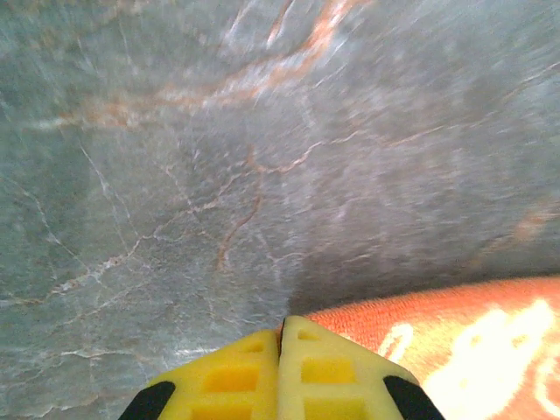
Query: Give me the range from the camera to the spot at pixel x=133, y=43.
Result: 0.107 metres
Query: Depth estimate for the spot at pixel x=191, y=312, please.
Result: 0.125 metres
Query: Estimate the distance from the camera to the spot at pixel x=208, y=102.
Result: 0.113 metres
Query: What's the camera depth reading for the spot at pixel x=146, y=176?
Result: 0.114 metres
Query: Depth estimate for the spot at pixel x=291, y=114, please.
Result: 0.118 metres
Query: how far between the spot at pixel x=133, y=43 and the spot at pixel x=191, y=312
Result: 0.092 metres
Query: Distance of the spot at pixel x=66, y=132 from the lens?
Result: 0.108 metres
